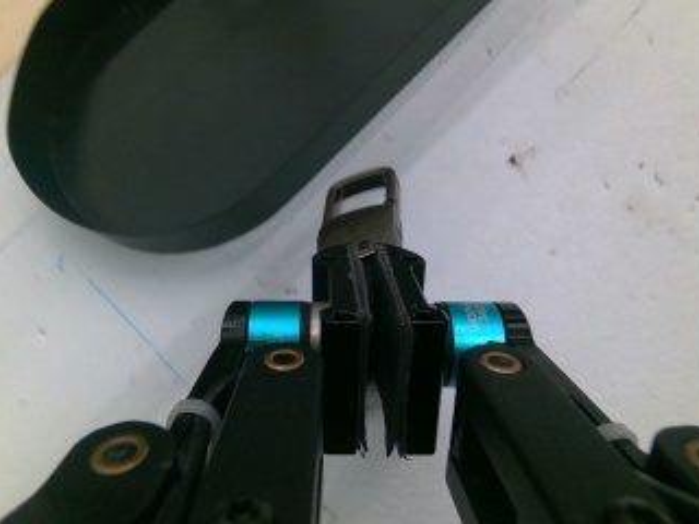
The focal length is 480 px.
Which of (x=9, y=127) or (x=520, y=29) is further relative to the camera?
(x=520, y=29)

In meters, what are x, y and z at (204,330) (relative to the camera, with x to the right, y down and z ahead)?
(-0.065, 0.031, 0.208)

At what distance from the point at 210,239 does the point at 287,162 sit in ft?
0.16

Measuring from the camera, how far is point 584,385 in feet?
0.62

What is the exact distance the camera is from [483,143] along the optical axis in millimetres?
218

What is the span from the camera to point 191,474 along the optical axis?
56 millimetres

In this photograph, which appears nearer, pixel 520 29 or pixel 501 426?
pixel 501 426

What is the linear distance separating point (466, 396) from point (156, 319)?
0.17 metres

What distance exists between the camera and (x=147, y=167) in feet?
0.75

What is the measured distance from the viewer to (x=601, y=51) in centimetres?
22.4

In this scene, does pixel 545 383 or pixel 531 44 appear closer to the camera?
pixel 545 383

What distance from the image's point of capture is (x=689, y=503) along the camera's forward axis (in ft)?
0.17

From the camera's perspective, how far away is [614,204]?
206 millimetres

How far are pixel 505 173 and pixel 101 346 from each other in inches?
7.81

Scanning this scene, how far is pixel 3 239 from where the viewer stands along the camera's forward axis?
229 millimetres

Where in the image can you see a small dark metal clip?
(361, 219)

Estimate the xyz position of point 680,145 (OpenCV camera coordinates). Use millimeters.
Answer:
(141, -50, 210)

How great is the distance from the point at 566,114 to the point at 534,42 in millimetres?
40
